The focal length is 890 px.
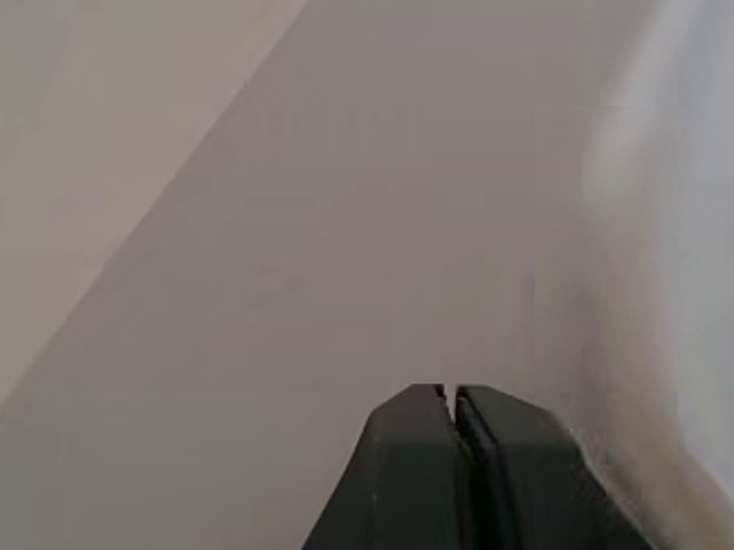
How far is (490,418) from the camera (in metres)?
0.080

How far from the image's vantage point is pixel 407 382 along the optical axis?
0.358 feet

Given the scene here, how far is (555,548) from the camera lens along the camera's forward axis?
0.209 ft

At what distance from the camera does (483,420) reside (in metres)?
0.080

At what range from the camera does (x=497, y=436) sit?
76 mm

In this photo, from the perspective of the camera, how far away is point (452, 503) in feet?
0.223

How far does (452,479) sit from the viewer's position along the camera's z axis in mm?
71

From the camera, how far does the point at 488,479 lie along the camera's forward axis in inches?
2.81
